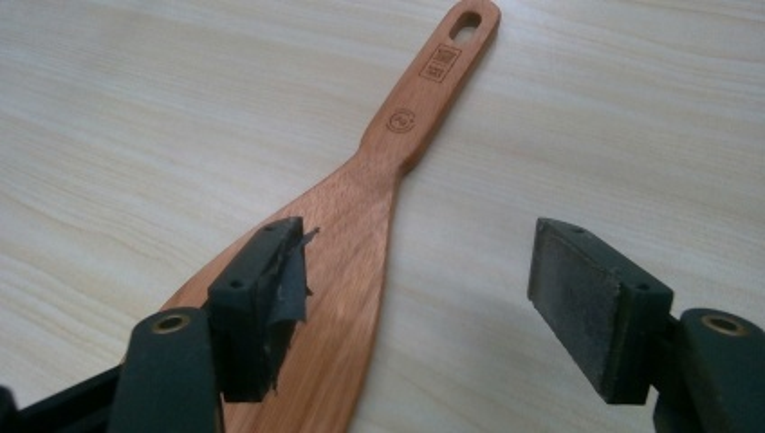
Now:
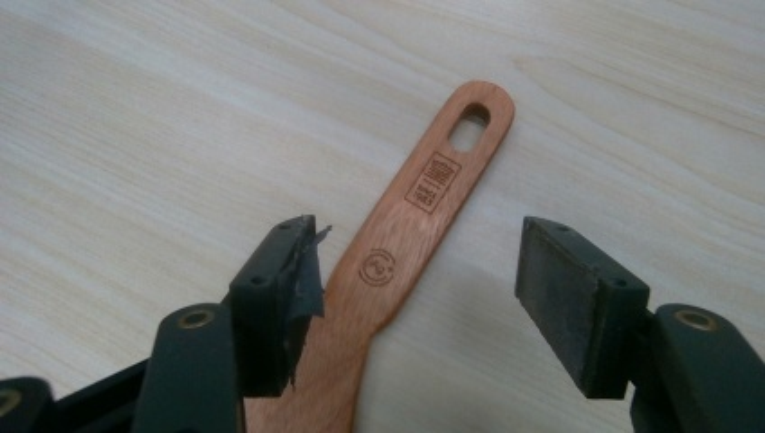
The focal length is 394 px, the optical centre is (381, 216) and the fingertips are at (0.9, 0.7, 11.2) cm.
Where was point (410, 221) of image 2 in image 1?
[424, 88]
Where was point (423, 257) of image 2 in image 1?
[437, 111]
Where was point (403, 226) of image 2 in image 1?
[419, 92]
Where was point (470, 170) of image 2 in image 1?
[468, 52]
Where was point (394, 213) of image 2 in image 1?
[412, 85]
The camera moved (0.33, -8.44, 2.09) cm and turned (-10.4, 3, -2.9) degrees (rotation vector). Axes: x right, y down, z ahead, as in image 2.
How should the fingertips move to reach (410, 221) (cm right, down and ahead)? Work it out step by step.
Match in image 1: (424, 88)
Lens distortion: small
Corrected for the turn = (424, 88) rotated by (10.4, -3, 2.9) degrees = (415, 6)
Disparity in y = 6 − 221 = -215 px
Pixels from centre = 6 − 216 = -210 px
Depth = (focal length × move down − pixels from centre × move ahead) ÷ disparity = (394 × (-8.44) − (-210) × 2.09) ÷ (-215) = (-3325.36 − (-438.9)) ÷ (-215) = -2886.46 ÷ (-215) = 13.4 cm
Right of the camera = (x − centre x) × depth ÷ focal length = (410 − 381) × 13.4 ÷ 394 = 1.0 cm
Down from the camera = (y − centre y) × depth ÷ focal length = (221 − 216) × 13.4 ÷ 394 = 0.2 cm
From the fingertips = (right, down, depth) − fingertips = (1.0, 0.2, 13.4) − (0.9, 0.7, 11.2) = (0.1, -0.5, 2.2) cm
Between the fingers? no
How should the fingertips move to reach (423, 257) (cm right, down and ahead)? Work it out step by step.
Match in image 1: (437, 111)
Lens distortion: small
Corrected for the turn = (437, 111) rotated by (10.4, -3, 2.9) degrees = (427, 33)
Disparity in y = 33 − 257 = -224 px
Pixels from centre = 33 − 216 = -183 px
Depth = (focal length × move down − pixels from centre × move ahead) ÷ disparity = (394 × (-8.44) − (-183) × 2.09) ÷ (-224) = (-3325.36 − (-382.47)) ÷ (-224) = -2942.89 ÷ (-224) = 13.1 cm
Right of the camera = (x − centre x) × depth ÷ focal length = (423 − 381) × 13.1 ÷ 394 = 1.4 cm
Down from the camera = (y − centre y) × depth ÷ focal length = (257 − 216) × 13.1 ÷ 394 = 1.4 cm
From the fingertips = (right, down, depth) − fingertips = (1.4, 1.4, 13.1) − (0.9, 0.7, 11.2) = (0.5, 0.7, 1.9) cm
Between the fingers? no
